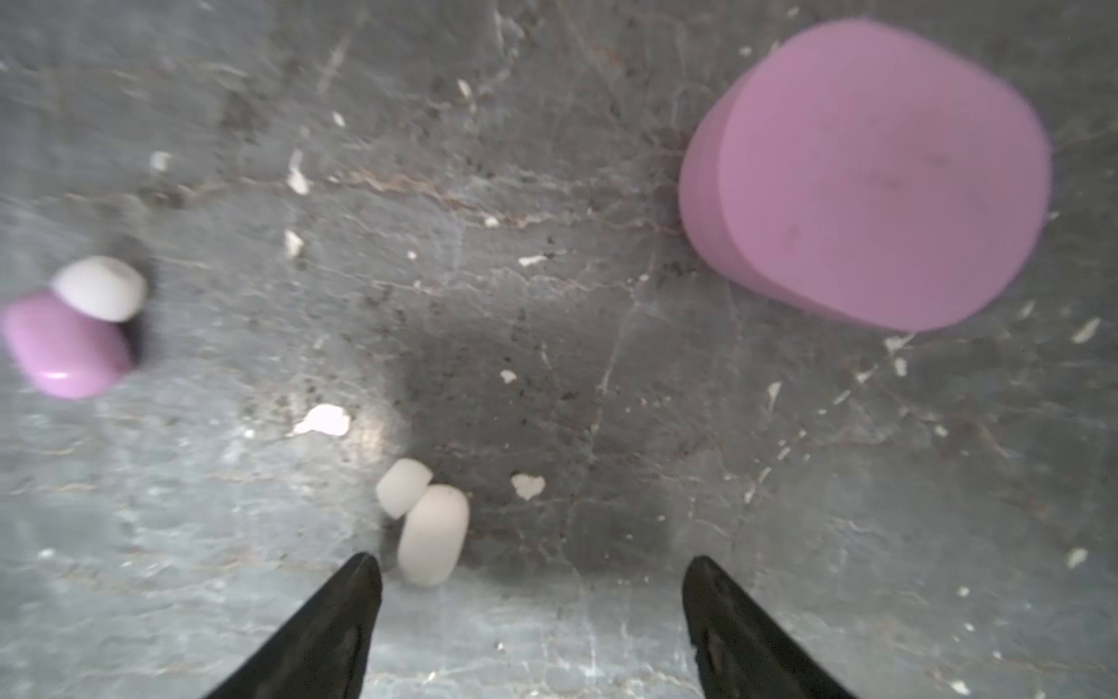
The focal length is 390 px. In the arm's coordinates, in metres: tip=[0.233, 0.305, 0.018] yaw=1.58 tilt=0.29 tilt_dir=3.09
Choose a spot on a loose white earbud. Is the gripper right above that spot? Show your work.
Loose white earbud: pixel (432, 532)
Going straight down, the gripper lands at: (531, 549)
Offset right in the image ~ -0.023 m
Offset up in the image ~ 0.011 m
Image right, in the arm's axes = (cos(yaw), sin(yaw)) = (cos(1.58), sin(1.58)) = (-0.009, 1.000)
Image up, in the arm's axes = (-sin(yaw), cos(yaw)) = (-1.000, -0.009)
Move = offset right * image right + offset up * image up = -0.023 * (-0.009, 1.000) + 0.011 * (-1.000, -0.009) = (-0.011, -0.023) m
New position = tip + move = (0.233, 0.305) + (-0.011, -0.023) = (0.222, 0.282) m
Length of the move = sqrt((-0.011)**2 + (-0.023)**2) = 0.025 m
Lined up (within 0.02 m)? 0.025 >= 0.02, so no
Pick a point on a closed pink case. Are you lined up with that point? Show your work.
Closed pink case: pixel (865, 175)
Going straight down, the gripper lands at: (531, 549)
Offset right in the image ~ 0.056 m
Offset up in the image ~ 0.080 m
Image right, in the arm's axes = (cos(yaw), sin(yaw)) = (cos(1.58), sin(1.58)) = (-0.009, 1.000)
Image up, in the arm's axes = (-sin(yaw), cos(yaw)) = (-1.000, -0.009)
Move = offset right * image right + offset up * image up = 0.056 * (-0.009, 1.000) + 0.080 * (-1.000, -0.009) = (-0.081, 0.055) m
New position = tip + move = (0.233, 0.305) + (-0.081, 0.055) = (0.152, 0.360) m
Length of the move = sqrt((-0.081)**2 + 0.055**2) = 0.098 m
Lined up (within 0.02 m)? 0.098 >= 0.02, so no
